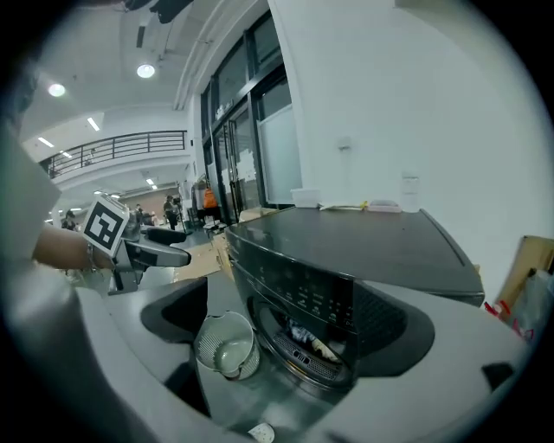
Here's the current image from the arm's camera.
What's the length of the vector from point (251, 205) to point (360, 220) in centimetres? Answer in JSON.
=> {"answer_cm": 215}
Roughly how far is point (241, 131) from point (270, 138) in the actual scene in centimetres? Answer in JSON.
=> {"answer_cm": 79}
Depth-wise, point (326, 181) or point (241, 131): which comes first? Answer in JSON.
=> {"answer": "point (326, 181)"}
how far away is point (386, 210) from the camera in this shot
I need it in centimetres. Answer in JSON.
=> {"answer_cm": 39}
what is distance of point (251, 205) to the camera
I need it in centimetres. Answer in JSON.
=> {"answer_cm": 235}
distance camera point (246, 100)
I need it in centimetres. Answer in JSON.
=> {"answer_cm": 168}
